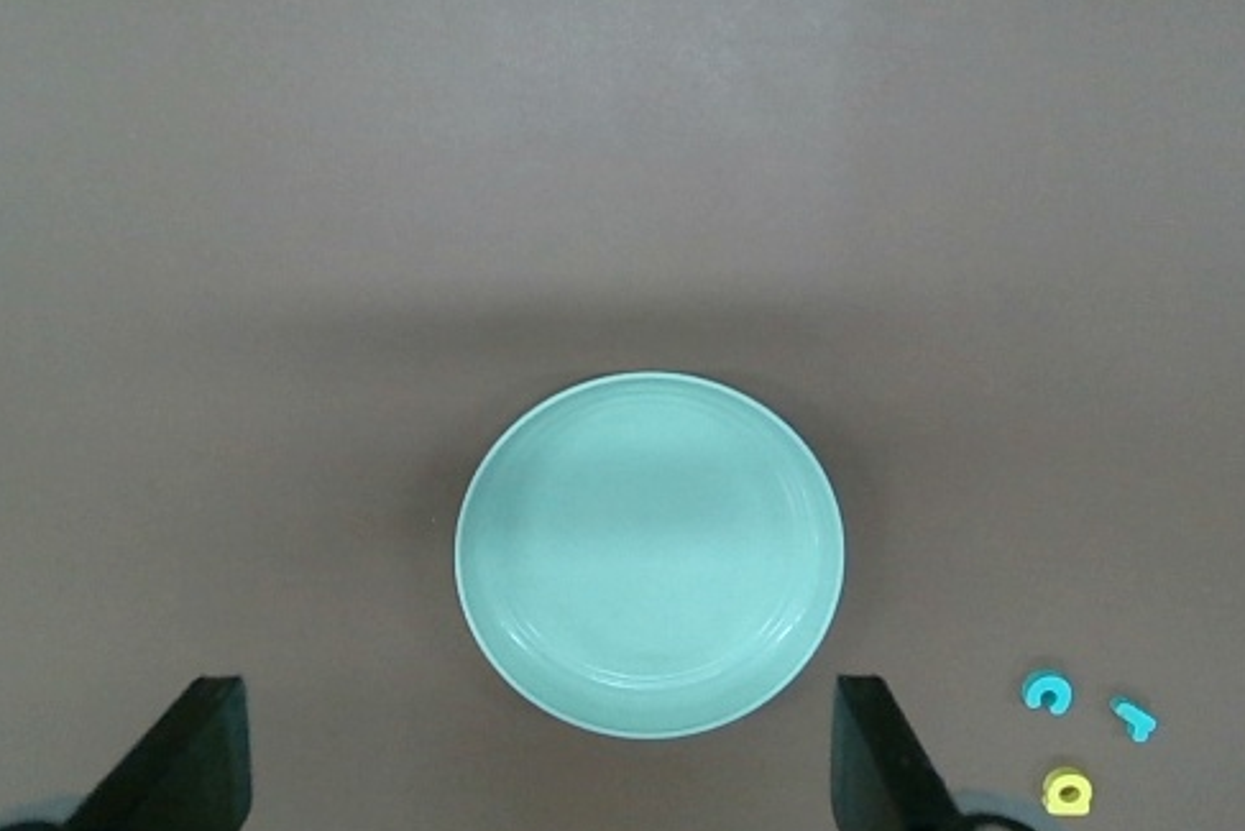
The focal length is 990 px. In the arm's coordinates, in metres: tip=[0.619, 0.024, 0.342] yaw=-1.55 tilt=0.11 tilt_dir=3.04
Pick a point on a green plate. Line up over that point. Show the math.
Green plate: pixel (653, 528)
Spot straight below the gripper: (594, 312)
Error right in the image ≈ 0.029 m
Error up in the image ≈ -0.115 m
Image right, in the arm's axes = (cos(yaw), sin(yaw)) = (cos(-1.55), sin(-1.55)) = (0.021, -1.000)
Image up, in the arm's axes = (-sin(yaw), cos(yaw)) = (1.000, 0.021)
Move = error right × image right + error up × image up = 0.029 × (0.021, -1.000) + (-0.115) × (1.000, 0.021) = (-0.114, -0.031) m
Target = tip + move = (0.619, 0.024) + (-0.114, -0.031) = (0.505, -0.007) m
Distance to move = √((-0.114)² + (-0.031)²) = 0.118 m
Lined up before the move (within 0.02 m)? 0.118 ≥ 0.02, so no
